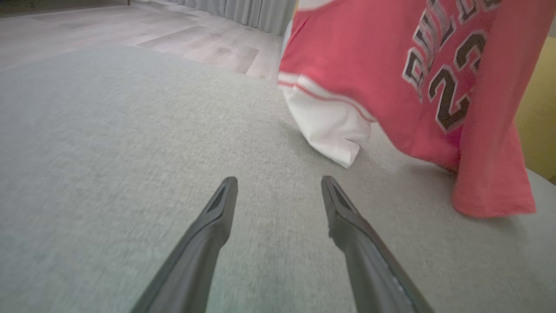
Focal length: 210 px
which of the point at x=236, y=109 and the point at x=172, y=227 does the camera see from farther away
=> The point at x=236, y=109.
distance from camera to the point at x=87, y=20?
=> 146.1cm.
How big is the depth gap between the point at x=255, y=110 and the point at x=91, y=130?
=> 9.1cm.
camera to the point at x=245, y=199 distance pls
=> 15.9cm.
What is the distance between the point at x=255, y=110 and the point at x=87, y=20, measured point to point?
=> 207.7cm.
How much is the distance from the point at x=236, y=109 to the point at x=245, y=199?
=> 13.2cm.
